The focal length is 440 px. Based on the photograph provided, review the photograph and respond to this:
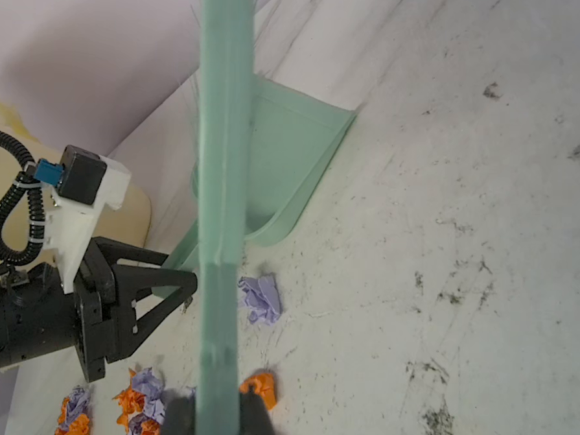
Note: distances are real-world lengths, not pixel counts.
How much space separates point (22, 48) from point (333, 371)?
54.0cm

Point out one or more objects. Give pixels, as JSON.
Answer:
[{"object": "green brush", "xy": [223, 95]}]

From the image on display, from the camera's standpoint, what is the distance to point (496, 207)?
0.816ft

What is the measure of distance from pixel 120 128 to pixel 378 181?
1.706 feet

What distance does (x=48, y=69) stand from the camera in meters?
0.56

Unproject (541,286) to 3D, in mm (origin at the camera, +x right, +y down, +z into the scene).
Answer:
(111, 27, 228)

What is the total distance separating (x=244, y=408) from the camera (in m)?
0.09

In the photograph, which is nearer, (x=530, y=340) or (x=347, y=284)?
(x=530, y=340)

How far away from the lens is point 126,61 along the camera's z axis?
556mm

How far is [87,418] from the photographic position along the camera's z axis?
0.49 meters

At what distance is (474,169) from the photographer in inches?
10.32

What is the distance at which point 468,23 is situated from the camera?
0.29m

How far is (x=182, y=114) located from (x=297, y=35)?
0.642 feet

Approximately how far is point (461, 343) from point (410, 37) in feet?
0.62

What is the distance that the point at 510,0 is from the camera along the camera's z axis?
0.27 metres

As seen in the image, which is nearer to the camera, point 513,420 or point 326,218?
point 513,420

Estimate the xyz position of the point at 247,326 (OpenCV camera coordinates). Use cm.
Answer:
(-3.7, 7.8, 35.3)

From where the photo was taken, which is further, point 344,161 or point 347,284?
point 344,161
